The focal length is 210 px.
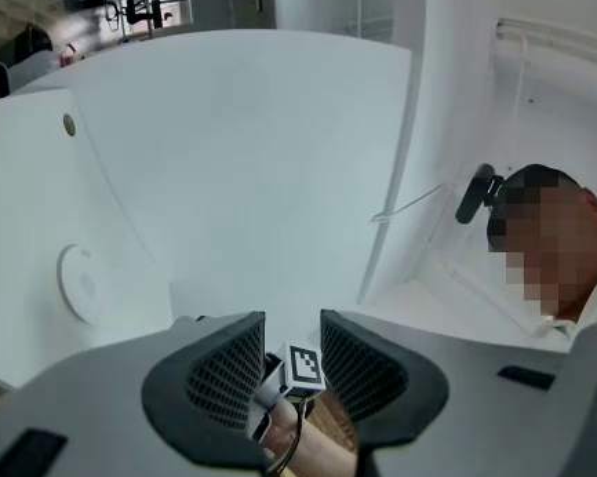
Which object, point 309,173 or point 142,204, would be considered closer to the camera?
point 142,204

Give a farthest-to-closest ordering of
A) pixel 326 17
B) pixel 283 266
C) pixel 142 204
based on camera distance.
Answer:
pixel 326 17
pixel 283 266
pixel 142 204

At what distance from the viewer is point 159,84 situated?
17.25 inches

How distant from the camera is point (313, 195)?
100.6 cm

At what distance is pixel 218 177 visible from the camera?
712 millimetres

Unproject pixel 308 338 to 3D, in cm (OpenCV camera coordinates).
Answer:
(10.0, 106.7, 215.8)

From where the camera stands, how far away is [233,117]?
0.61 meters

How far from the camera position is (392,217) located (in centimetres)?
144.3

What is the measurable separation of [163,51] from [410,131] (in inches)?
48.29

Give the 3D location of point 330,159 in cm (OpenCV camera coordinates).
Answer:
(14.9, -36.9, 92.0)

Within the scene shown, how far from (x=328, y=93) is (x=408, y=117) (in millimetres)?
585

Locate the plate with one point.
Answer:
(80,280)

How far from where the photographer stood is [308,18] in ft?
5.54

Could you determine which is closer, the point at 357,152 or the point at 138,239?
the point at 138,239

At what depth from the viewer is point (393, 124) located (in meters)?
0.99

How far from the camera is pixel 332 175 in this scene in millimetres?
990

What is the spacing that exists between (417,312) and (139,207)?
2.82 meters

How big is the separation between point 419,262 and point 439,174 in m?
1.34
